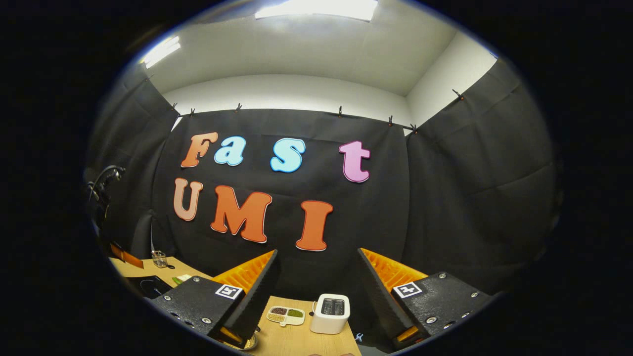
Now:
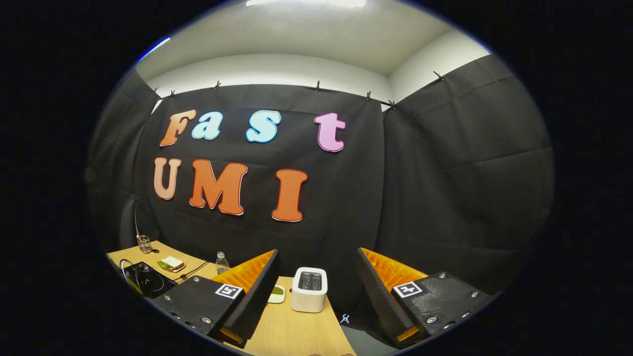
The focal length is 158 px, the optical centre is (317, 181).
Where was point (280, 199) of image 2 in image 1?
[304, 229]
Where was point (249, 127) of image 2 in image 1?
[273, 156]
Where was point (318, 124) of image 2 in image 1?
[343, 154]
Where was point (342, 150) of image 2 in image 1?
[368, 180]
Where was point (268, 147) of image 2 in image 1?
[293, 177]
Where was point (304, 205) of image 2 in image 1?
[329, 235]
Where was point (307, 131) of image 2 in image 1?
[332, 161]
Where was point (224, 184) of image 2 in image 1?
[247, 212]
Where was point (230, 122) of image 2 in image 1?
[254, 149]
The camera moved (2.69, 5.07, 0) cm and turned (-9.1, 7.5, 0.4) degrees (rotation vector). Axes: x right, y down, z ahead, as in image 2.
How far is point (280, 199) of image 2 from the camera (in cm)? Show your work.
Match in image 1: (304, 229)
Lens distortion: too large to triangulate
Depth ≈ 79.4 cm
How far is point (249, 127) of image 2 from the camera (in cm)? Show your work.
Match in image 1: (273, 156)
Lens distortion: too large to triangulate
Depth ≈ 81.7 cm
